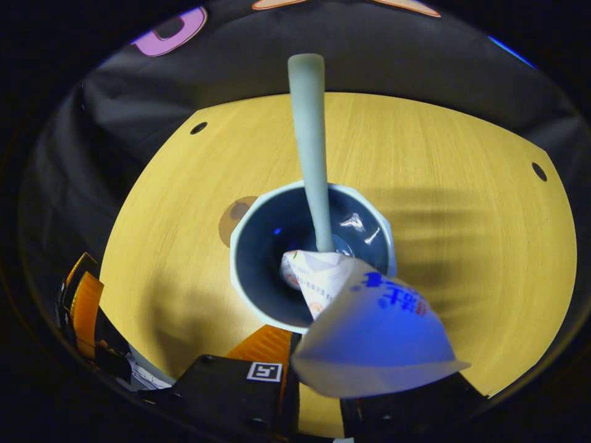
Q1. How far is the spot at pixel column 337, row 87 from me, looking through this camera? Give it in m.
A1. The camera is 0.318 m from the spot at pixel column 337, row 87.

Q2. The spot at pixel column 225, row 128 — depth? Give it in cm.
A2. It's 35.4 cm away.

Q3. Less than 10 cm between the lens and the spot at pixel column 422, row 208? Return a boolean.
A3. False

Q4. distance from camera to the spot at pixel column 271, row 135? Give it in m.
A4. It's roughly 0.298 m from the lens.

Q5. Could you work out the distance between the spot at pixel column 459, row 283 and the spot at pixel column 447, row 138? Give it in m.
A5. They're about 0.249 m apart.

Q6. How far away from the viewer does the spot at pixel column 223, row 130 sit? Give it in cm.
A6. Roughly 35.3 cm from the viewpoint.

